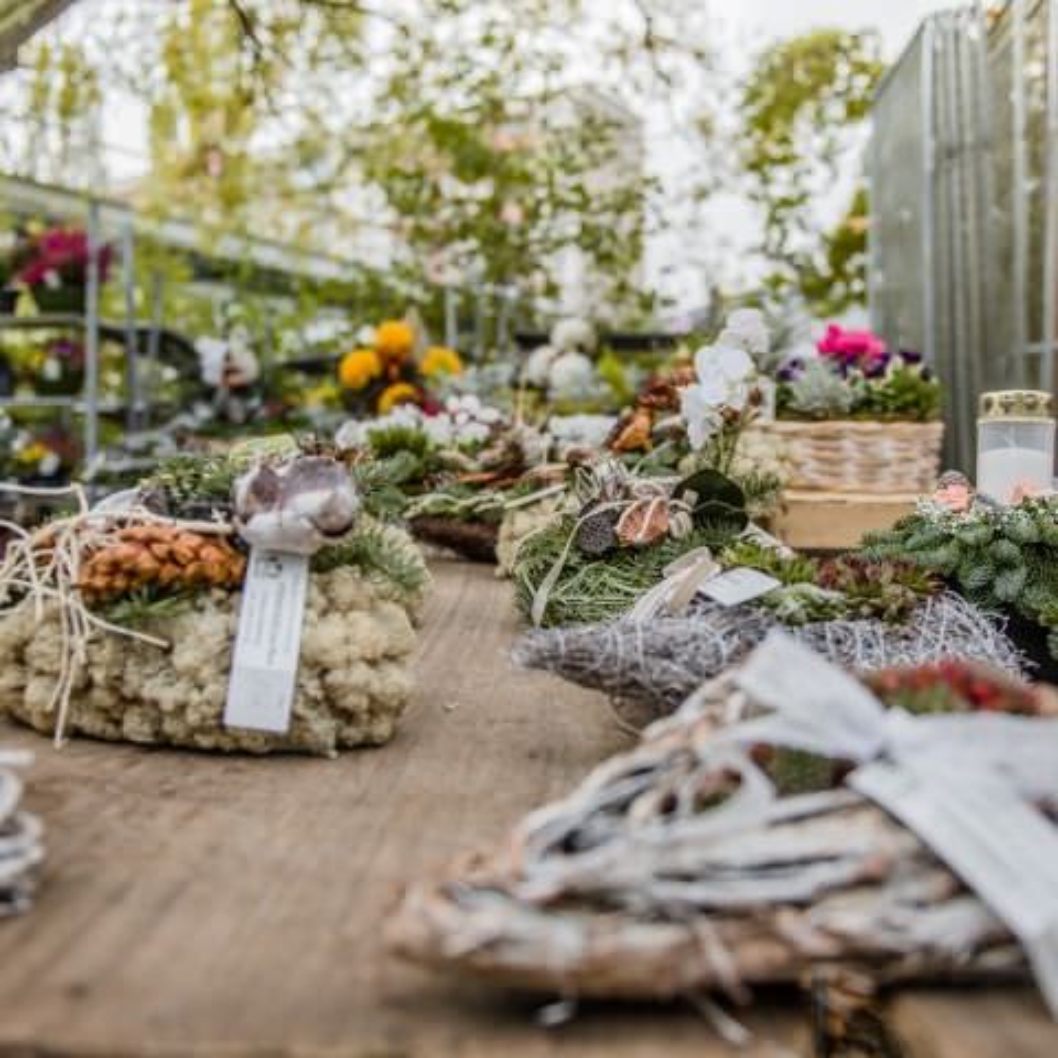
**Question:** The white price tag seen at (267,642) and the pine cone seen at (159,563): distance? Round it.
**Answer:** 9 cm

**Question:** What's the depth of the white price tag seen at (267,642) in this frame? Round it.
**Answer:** 137 cm

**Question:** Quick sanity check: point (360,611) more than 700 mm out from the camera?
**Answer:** yep

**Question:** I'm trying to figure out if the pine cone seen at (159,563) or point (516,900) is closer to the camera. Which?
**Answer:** point (516,900)

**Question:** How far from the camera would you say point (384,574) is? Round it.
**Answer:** 146 cm

